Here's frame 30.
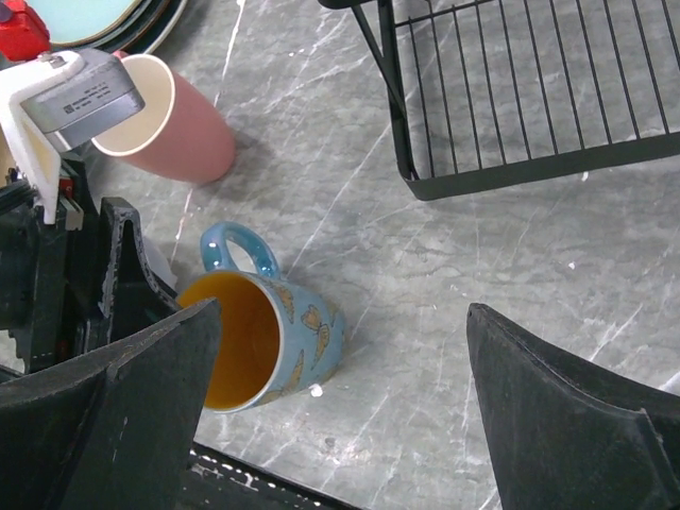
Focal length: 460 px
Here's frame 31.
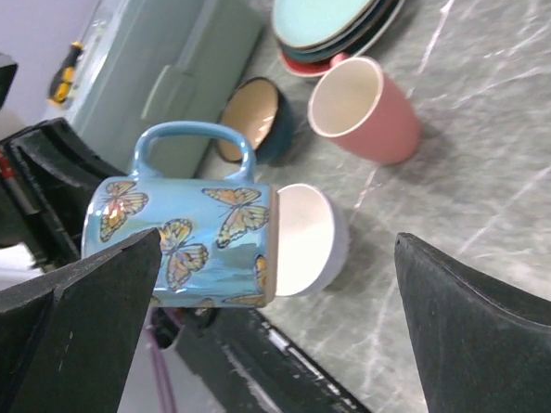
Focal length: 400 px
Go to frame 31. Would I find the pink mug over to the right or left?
right
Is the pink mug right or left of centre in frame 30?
left
